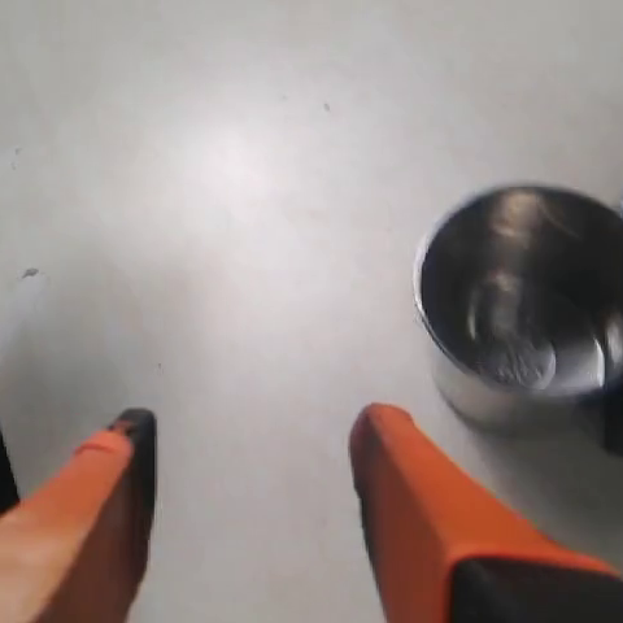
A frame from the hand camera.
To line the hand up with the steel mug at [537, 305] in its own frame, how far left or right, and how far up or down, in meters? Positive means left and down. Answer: [-0.132, 0.044]
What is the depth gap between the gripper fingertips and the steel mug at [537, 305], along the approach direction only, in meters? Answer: 0.179
